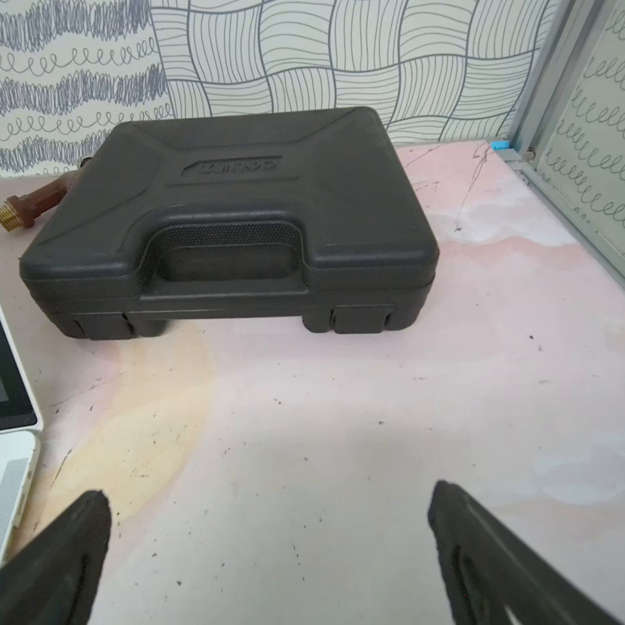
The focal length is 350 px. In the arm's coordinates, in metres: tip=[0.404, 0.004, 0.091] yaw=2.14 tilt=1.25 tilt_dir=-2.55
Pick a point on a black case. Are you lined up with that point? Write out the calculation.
Black case: pixel (232, 216)
Going straight down, the gripper lands at: (279, 570)
Error right in the picture ≈ -0.024 m
Error up in the picture ≈ 0.152 m
Picture right, in the arm's axes = (cos(yaw), sin(yaw)) = (cos(2.14), sin(2.14)) = (-0.539, 0.842)
Picture up, in the arm's axes = (-sin(yaw), cos(yaw)) = (-0.842, -0.539)
Move = error right * picture right + error up * picture up = -0.024 * (-0.539, 0.842) + 0.152 * (-0.842, -0.539) = (-0.115, -0.102) m
New position = tip + move = (0.404, 0.004) + (-0.115, -0.102) = (0.289, -0.098) m
Distance to move = sqrt((-0.115)^2 + (-0.102)^2) = 0.154 m
Lined up (within 0.02 m)? 0.154 >= 0.02, so no
